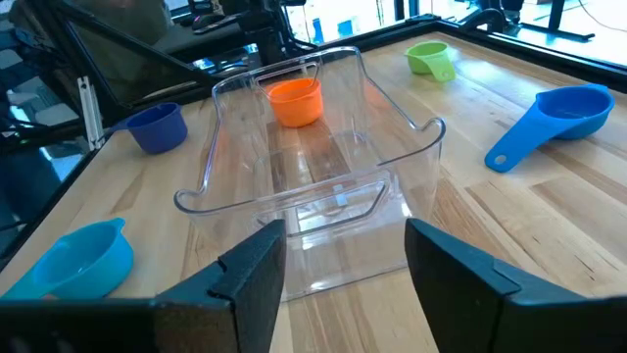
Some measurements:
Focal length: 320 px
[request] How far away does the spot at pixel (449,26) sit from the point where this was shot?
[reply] The depth is 0.664 meters.
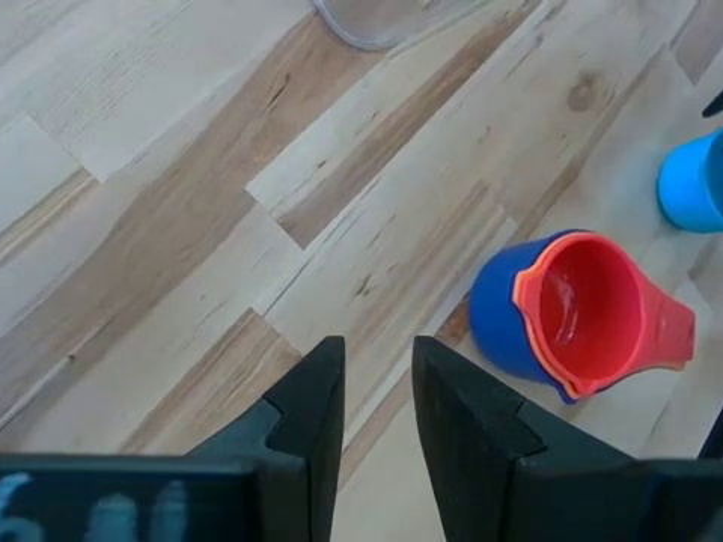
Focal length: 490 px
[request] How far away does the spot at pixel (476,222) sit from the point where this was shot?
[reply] The depth is 0.301 meters.
